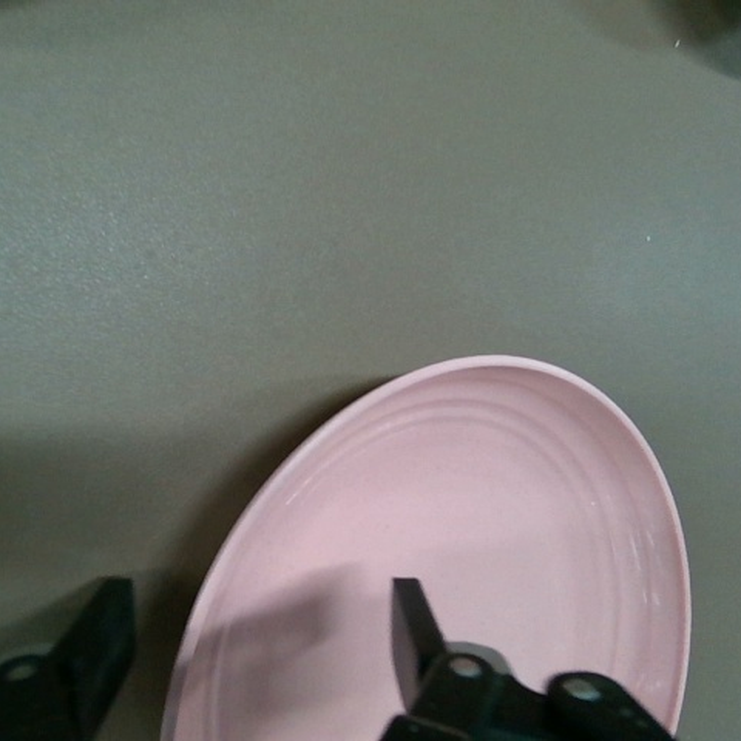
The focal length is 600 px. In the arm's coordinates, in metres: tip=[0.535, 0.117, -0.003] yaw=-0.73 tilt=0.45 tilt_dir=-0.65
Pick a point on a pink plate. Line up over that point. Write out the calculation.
Pink plate: pixel (491, 479)
Going straight down, the gripper lands at: (260, 601)
Offset right in the picture ≈ 0.086 m
Offset up in the picture ≈ 0.024 m
Picture right, in the arm's axes = (cos(yaw), sin(yaw)) = (cos(-0.73), sin(-0.73)) = (0.745, -0.667)
Picture up, in the arm's axes = (-sin(yaw), cos(yaw)) = (0.667, 0.745)
Move = offset right × picture right + offset up × picture up = 0.086 × (0.745, -0.667) + 0.024 × (0.667, 0.745) = (0.080, -0.039) m
Target = tip + move = (0.535, 0.117) + (0.080, -0.039) = (0.615, 0.078) m
Length of the move = √(0.080² + (-0.039)²) = 0.089 m
Lined up before the move (within 0.02 m)? 0.089 ≥ 0.02, so no
